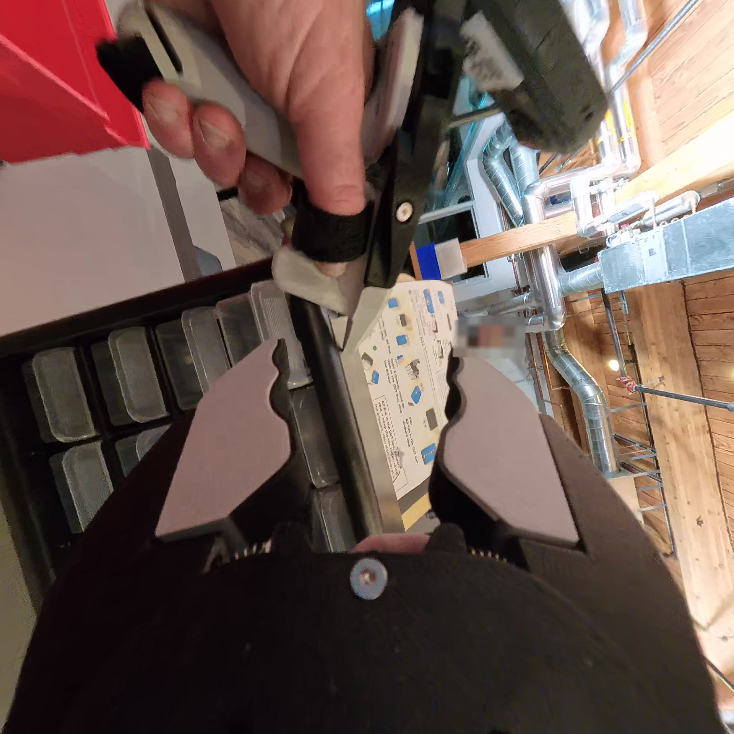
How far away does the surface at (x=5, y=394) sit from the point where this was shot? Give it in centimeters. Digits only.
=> 18.2
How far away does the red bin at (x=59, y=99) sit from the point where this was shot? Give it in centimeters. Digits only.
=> 18.2
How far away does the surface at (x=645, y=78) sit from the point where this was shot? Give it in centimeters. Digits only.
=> 244.9
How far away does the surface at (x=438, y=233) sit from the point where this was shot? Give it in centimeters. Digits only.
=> 429.0
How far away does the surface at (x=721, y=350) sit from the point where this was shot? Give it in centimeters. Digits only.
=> 243.4
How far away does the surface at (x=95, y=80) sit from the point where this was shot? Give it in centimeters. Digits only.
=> 22.9
